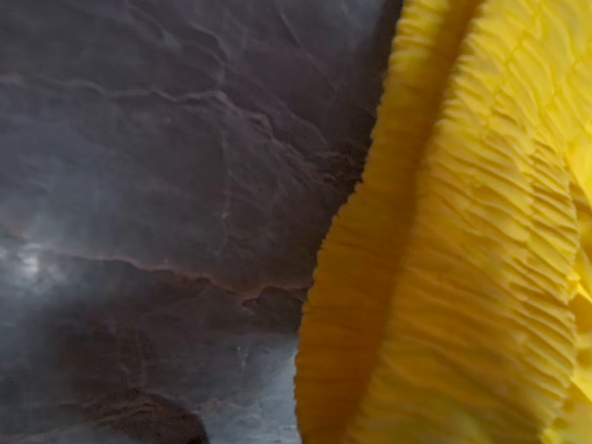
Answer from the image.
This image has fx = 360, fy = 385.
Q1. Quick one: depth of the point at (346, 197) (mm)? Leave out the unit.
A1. 93

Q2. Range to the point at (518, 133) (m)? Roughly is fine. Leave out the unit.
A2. 0.08

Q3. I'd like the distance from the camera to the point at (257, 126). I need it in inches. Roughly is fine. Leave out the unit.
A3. 3

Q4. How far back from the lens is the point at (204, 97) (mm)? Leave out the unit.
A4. 81

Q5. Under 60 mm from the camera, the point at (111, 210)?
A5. no

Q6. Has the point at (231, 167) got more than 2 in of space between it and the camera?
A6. yes

